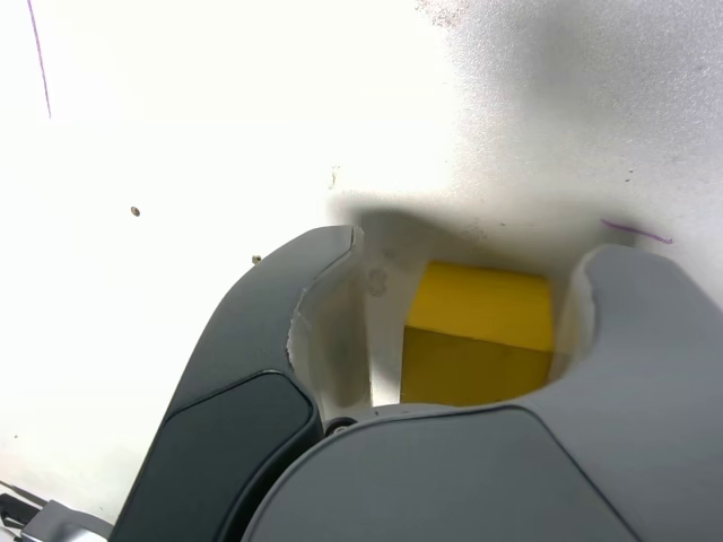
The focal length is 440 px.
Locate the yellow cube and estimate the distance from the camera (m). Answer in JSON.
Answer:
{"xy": [480, 328], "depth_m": 0.122}

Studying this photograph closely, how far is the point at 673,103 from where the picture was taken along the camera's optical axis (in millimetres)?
113

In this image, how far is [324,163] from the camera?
150mm

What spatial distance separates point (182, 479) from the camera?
0.201 ft

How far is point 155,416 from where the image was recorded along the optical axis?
10.34 inches

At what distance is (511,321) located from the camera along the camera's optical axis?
0.124 m

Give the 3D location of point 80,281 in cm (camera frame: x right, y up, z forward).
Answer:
(-14.0, -0.5, 22.1)

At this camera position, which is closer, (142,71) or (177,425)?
(177,425)

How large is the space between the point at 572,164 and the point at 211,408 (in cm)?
11.5

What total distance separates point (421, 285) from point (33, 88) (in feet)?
0.553

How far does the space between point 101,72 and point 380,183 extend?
11.0cm

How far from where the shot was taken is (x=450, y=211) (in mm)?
145

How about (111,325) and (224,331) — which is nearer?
(224,331)

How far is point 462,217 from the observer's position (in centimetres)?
14.5

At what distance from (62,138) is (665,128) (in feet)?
0.699

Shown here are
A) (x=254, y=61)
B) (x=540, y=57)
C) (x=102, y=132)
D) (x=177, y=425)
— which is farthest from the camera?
(x=102, y=132)

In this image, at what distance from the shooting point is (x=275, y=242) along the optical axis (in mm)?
173

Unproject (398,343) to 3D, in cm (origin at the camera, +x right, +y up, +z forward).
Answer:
(1.6, -2.9, 17.9)
